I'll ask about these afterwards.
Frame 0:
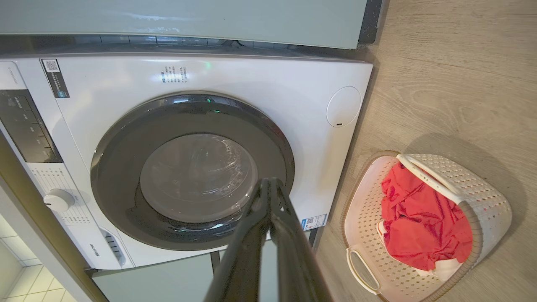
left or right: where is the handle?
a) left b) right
b) right
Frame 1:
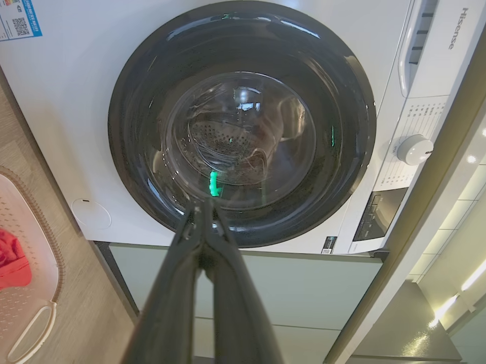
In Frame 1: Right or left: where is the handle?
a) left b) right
a) left
